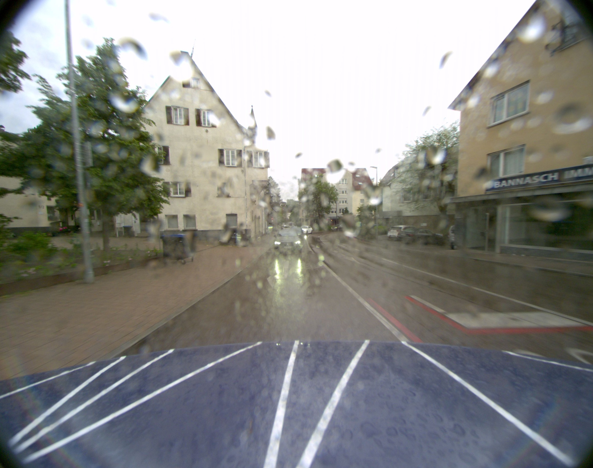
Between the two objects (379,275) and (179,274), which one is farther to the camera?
(179,274)

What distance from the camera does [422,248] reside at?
16.0 metres

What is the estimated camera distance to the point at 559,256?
854cm

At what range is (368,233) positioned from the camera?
23991mm

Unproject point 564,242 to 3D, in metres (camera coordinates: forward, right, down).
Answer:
(13.86, 17.80, 0.41)

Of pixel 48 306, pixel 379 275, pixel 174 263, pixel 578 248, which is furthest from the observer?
pixel 578 248

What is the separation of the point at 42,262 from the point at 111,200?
111 inches

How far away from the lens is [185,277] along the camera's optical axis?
7.41 m

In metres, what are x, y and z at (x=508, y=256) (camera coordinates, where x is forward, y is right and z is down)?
(10.10, 10.23, 0.99)

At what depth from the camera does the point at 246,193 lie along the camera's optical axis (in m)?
18.5

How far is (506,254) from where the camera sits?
10.2 metres

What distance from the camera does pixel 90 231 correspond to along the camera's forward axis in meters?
19.2

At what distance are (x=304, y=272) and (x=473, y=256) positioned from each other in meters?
9.11

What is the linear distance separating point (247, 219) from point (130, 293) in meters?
13.5

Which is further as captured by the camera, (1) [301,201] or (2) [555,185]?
(1) [301,201]

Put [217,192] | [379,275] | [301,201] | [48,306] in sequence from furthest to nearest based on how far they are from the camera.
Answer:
[301,201] → [217,192] → [379,275] → [48,306]

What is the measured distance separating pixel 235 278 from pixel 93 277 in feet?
13.8

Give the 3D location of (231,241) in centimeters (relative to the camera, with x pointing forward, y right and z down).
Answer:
(1647, -524, 40)

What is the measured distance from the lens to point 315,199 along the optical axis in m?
56.1

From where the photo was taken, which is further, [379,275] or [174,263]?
[174,263]

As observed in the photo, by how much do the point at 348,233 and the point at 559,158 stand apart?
28823mm

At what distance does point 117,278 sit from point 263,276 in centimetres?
483

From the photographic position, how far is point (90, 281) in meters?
5.88
